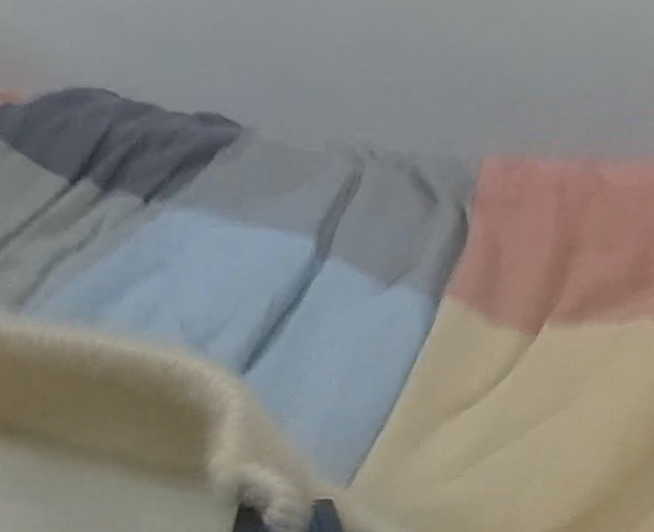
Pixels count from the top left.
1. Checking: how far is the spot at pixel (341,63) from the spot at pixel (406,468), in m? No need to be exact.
~1.14 m
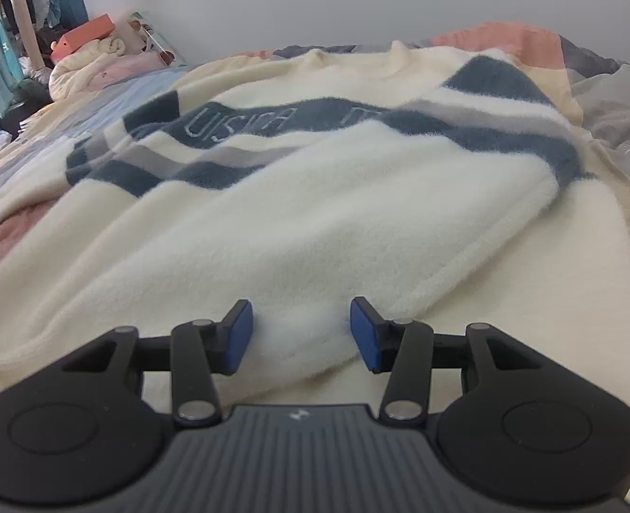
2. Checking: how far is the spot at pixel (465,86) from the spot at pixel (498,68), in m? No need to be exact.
~0.05 m
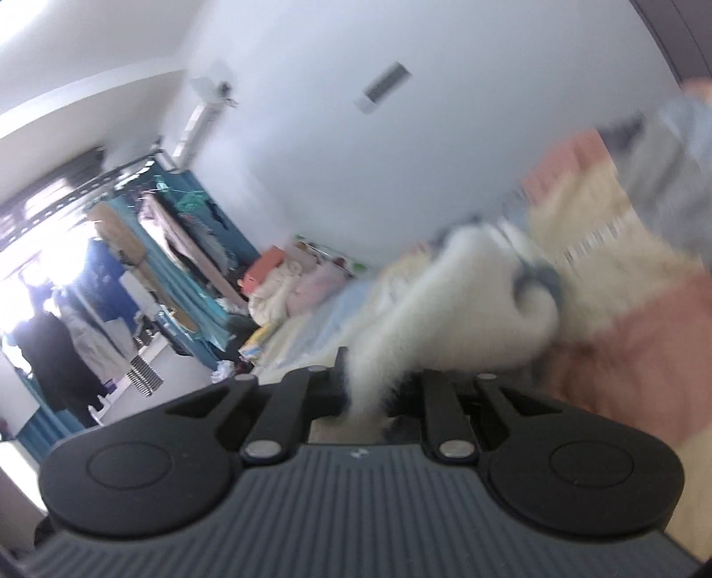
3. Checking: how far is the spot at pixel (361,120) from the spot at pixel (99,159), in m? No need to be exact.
~1.80 m
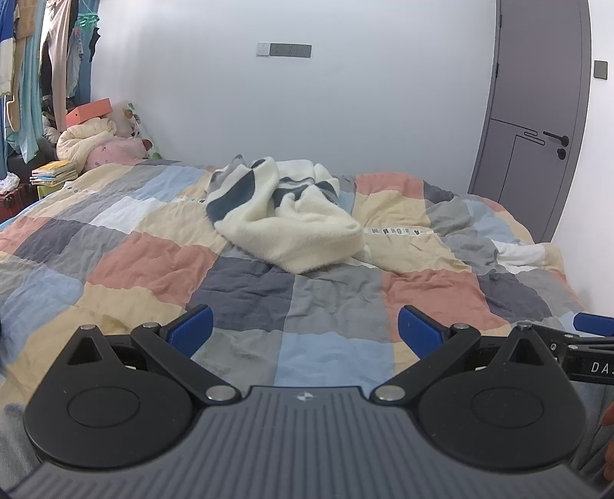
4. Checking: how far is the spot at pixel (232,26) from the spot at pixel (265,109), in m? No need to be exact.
~0.61 m
